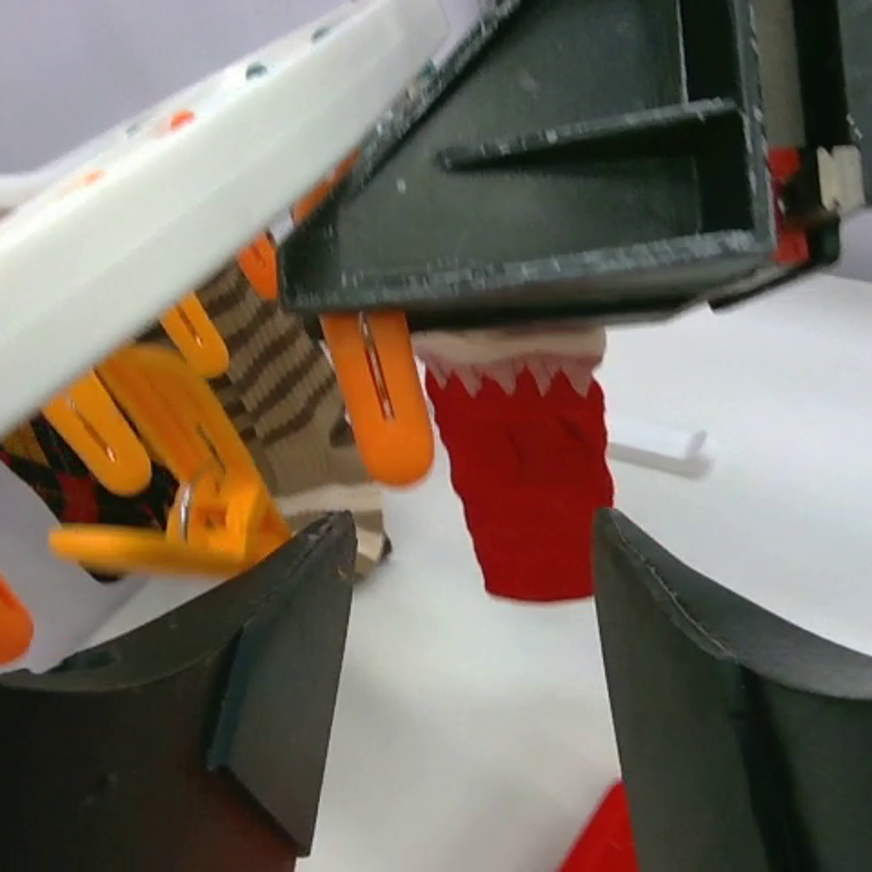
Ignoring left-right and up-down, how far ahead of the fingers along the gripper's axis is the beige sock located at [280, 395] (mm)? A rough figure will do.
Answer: 214 mm
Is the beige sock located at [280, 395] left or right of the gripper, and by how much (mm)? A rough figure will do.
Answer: left: 115 mm
